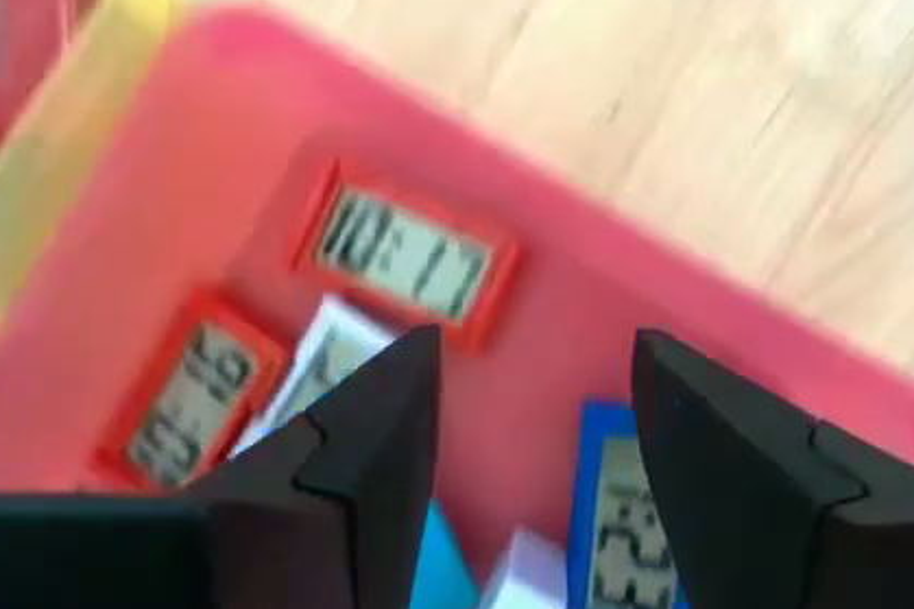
If someone slid the red tray located at column 256, row 105 over to the red clock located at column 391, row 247, would it travel up or down in the frame? Answer in JSON. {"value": "down"}
At a 20 millimetres opening, is the red clock too wide for the gripper fingers? Answer in JSON. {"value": true}
